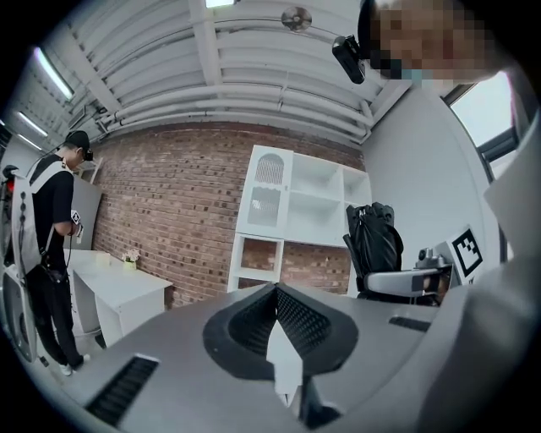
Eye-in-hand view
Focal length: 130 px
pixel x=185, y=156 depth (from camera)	1125 mm.
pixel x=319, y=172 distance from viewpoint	1023 mm.
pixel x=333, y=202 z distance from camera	871 mm.
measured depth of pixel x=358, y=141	1189 mm.
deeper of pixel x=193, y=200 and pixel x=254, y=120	Pixel x=254, y=120.
